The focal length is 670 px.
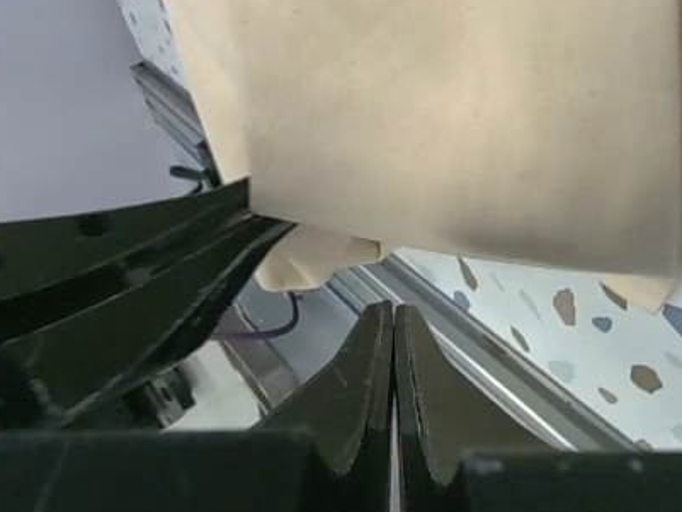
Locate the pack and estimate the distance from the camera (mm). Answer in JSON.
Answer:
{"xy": [439, 38], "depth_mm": 142}

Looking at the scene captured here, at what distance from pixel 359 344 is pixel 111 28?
72.8 centimetres

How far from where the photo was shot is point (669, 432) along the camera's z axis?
0.781 feet

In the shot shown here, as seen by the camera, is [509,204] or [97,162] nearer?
[509,204]

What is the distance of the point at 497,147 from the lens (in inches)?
5.57

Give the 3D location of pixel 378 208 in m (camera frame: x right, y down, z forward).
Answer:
(0.010, -0.013, 0.176)

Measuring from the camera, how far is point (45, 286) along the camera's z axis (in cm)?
17.0

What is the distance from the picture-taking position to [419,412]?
84 mm

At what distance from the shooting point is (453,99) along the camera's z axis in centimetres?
14.5

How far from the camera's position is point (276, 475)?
34mm

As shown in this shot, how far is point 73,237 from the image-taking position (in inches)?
7.19

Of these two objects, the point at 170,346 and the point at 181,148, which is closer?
the point at 170,346

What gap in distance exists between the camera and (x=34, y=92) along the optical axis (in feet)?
2.422

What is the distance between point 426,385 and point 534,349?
21.7 centimetres

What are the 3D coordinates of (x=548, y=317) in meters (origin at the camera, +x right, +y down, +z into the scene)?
(0.086, 0.025, 0.271)

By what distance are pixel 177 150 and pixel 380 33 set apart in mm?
691

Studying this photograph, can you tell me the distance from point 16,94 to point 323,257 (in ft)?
2.022

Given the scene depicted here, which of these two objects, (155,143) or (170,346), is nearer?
(170,346)
